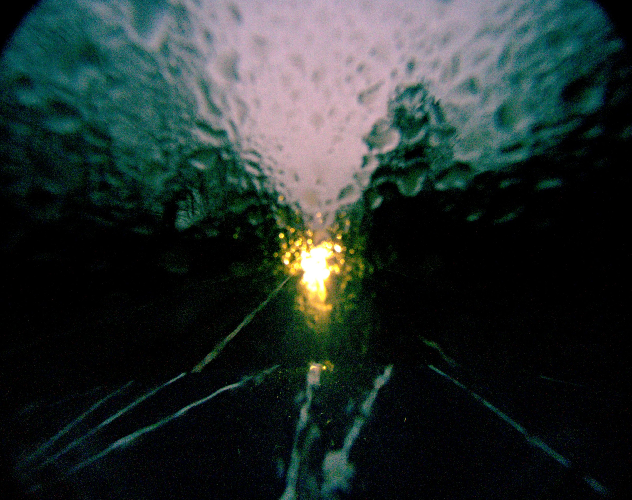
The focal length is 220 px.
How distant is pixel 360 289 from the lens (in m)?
8.96

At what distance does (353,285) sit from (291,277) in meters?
4.79

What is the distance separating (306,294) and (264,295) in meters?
1.64

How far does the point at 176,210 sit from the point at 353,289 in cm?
1261

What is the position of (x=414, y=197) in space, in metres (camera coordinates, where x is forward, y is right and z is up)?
(34.04, 14.95, 8.47)

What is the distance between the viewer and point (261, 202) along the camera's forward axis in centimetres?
3527

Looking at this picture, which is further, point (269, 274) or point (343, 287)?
point (269, 274)

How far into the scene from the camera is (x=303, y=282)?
37.0 feet

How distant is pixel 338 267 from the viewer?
1811 centimetres

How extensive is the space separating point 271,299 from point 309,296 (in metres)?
1.29

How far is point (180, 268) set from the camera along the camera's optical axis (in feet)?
48.2

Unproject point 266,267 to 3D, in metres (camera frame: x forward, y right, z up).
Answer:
(21.82, -4.95, -1.45)

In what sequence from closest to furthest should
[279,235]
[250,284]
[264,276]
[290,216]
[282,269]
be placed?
[250,284], [264,276], [282,269], [279,235], [290,216]

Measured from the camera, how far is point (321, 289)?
30.2 feet

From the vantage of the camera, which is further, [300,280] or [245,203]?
[245,203]

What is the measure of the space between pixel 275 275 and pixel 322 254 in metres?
20.5

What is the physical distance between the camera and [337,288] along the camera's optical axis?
29.5 ft

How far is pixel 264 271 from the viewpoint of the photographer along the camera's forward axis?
1740cm

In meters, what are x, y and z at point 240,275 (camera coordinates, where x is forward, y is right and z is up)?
(15.66, -5.40, -1.60)

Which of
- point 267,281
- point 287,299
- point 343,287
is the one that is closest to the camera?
point 287,299

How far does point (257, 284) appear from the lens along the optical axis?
449 inches

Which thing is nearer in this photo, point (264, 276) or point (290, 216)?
point (264, 276)

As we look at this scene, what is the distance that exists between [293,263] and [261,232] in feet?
46.1
